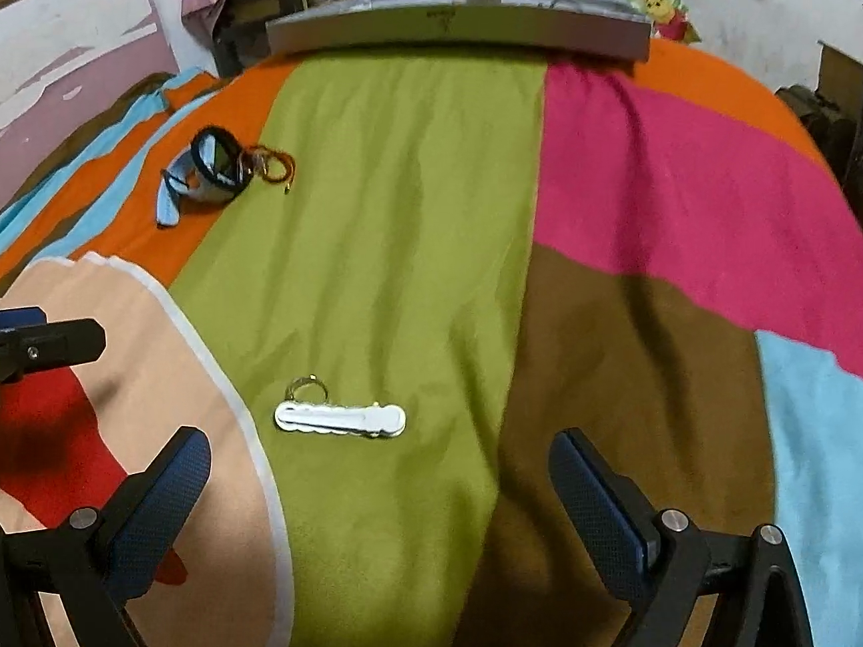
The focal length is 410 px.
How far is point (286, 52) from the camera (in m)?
0.336
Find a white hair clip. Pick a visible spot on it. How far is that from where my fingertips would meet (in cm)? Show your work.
Where the fingertips would meet: at (381, 427), depth ≈ 12.9 cm
White hair clip: at (340, 419), depth ≈ 18.0 cm
Forward = object depth − fingertip depth = 18.0 − 12.9 = 5.1 cm
Right of the fingertips ≈ -1.8 cm
Down from the fingertips ≈ 1.1 cm
Total distance = √(forward² + right² + down²) = √(5.1² + (-1.8)² + 1.1²) = 5.5 cm
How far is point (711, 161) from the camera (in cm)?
18.6
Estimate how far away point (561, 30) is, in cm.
22.8
